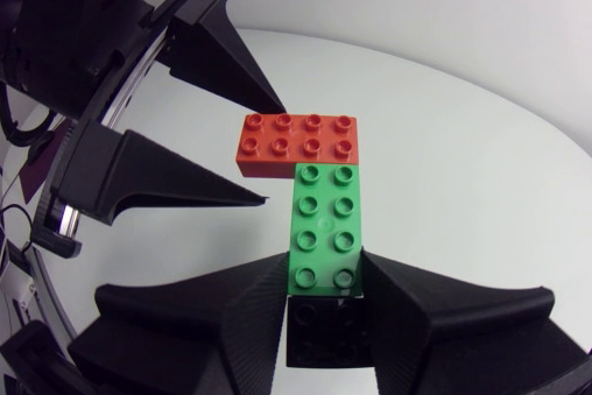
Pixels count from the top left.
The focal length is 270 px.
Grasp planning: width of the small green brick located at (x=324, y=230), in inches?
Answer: 1.2 inches.
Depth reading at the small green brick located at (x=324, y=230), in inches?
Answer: 4.7 inches.
